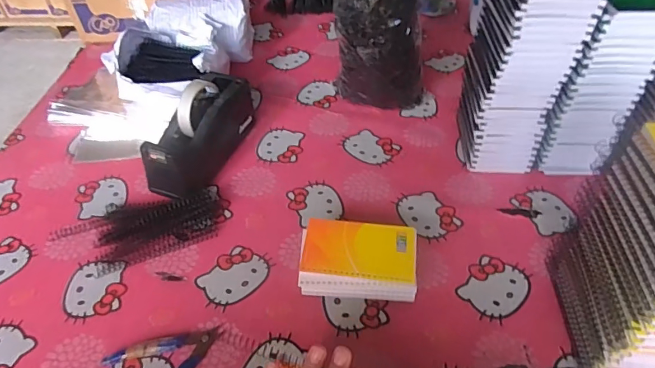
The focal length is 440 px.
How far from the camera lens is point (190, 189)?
24.79 inches

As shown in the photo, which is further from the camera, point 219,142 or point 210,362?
point 219,142

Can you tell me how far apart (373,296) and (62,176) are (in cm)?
53.2

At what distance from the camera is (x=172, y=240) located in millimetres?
599

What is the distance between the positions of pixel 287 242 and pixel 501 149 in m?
0.339

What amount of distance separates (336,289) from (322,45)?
624 millimetres

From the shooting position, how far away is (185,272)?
0.569 m

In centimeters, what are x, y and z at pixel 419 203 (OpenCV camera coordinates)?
(13.2, 2.8, 63.7)

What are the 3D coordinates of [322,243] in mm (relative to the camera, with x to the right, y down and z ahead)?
(-6, 71, 538)

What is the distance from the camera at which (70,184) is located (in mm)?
694

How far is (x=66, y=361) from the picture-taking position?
492 millimetres

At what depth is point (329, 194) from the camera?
0.657 metres

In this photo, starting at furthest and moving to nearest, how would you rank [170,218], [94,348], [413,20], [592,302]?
[413,20]
[170,218]
[94,348]
[592,302]

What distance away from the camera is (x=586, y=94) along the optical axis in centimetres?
57.2

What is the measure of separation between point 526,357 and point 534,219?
20.2 cm

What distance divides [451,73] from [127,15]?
0.706 metres

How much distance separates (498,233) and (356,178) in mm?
217

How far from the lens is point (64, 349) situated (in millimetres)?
500

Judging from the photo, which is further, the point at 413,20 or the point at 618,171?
the point at 413,20

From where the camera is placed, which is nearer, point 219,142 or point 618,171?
point 618,171

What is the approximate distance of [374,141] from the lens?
0.737m

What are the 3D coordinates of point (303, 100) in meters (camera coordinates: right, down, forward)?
(-0.044, -0.155, 0.828)

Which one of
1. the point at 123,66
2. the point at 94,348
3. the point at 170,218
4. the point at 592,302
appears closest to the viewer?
the point at 592,302
